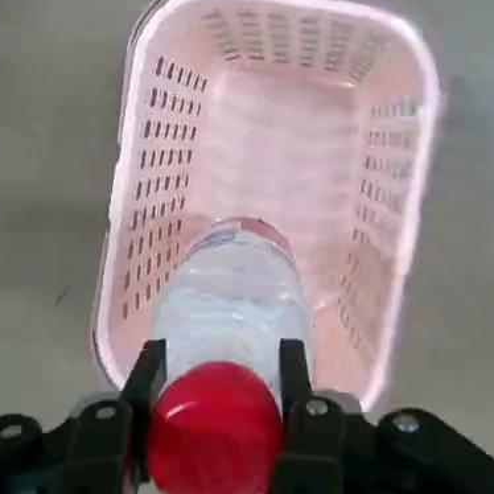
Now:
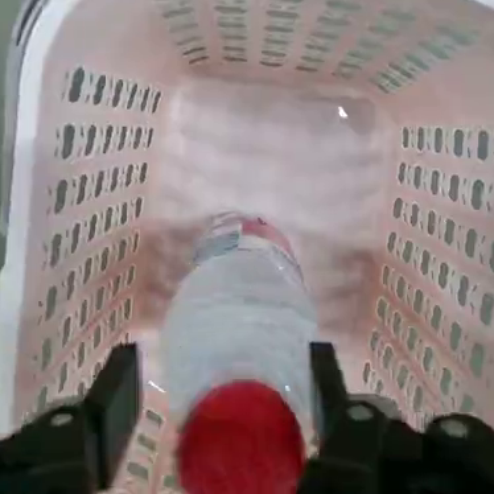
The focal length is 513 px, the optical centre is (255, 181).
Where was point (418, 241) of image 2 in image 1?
[376, 184]
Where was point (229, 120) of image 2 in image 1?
[251, 101]
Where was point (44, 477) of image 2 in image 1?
on the gripper
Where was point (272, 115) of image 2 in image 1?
[282, 98]
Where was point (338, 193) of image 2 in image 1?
[328, 154]
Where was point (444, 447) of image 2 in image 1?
on the gripper
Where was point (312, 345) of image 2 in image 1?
on the gripper
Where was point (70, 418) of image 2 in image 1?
on the gripper
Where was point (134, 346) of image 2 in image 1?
on the gripper
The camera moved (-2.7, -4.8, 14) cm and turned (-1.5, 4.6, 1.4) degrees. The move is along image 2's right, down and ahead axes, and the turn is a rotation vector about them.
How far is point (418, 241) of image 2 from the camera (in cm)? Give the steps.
Match in image 1: (376, 184)
Lens distortion: small
Corrected for the turn = (376, 184) rotated by (1.5, -4.6, -1.4) degrees = (333, 168)
Shift in x = 333 - 418 = -85 px
Pixels from centre = 333 - 255 = 78 px
Depth = (focal length * move right - pixels from centre * move ahead) / shift = (513 * (-2.7) - 78 * 14) / (-85) = (-1385.1 - 1092) / (-85) = -2477.1 / (-85) = 29.1 cm
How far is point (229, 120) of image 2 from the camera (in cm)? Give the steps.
Match in image 1: (251, 101)
Lens distortion: small
Corrected for the turn = (251, 101) rotated by (1.5, -4.6, -1.4) degrees = (207, 87)
Shift in y = 87 - 120 = -33 px
Pixels from centre = 87 - 181 = -94 px
Depth = (focal length * move down - pixels from centre * move ahead) / shift = (513 * (-4.8) - (-94) * 14) / (-33) = (-2462.4 - (-1316)) / (-33) = -1146.4 / (-33) = 34.7 cm
